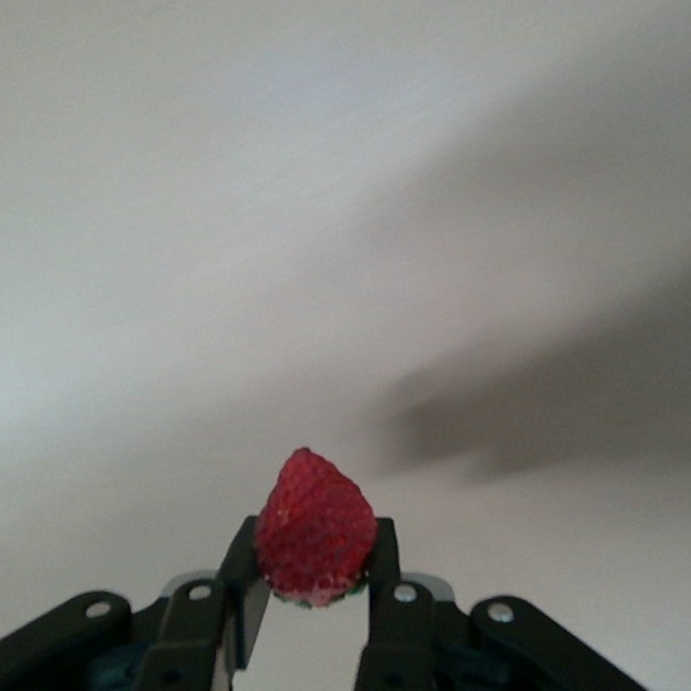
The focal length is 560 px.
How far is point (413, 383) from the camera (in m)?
0.198
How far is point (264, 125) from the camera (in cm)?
17.8
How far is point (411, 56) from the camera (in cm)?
16.2
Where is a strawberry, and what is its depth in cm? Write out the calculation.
Pixel: (317, 524)
Opposite edges: (286, 598), (345, 476)
Apparent size = √((345 − 286)² + (598 − 476)²) = 136 px
True size ≈ 3.2 cm
Distance = focal length × true size ÷ apparent size = 560 × 3.2 ÷ 136 = 13.2 cm
